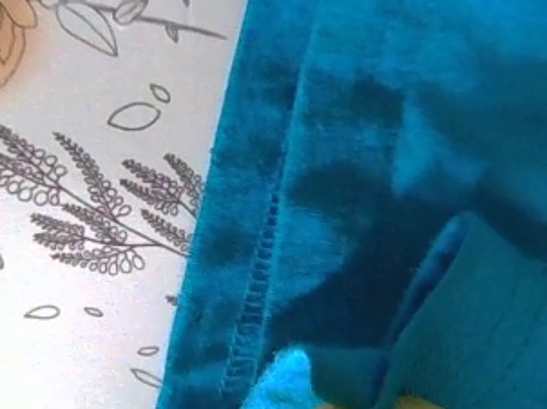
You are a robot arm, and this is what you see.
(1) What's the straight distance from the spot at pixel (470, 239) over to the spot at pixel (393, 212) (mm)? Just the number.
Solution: 15
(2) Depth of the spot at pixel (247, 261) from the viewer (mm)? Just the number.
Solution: 135
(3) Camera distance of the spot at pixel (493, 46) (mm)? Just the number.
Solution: 124
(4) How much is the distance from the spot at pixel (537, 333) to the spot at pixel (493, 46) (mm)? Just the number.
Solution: 54
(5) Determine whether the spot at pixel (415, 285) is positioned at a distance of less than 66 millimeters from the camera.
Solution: no
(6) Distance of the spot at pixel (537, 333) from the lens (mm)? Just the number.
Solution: 128
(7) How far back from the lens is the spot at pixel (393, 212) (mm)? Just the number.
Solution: 132
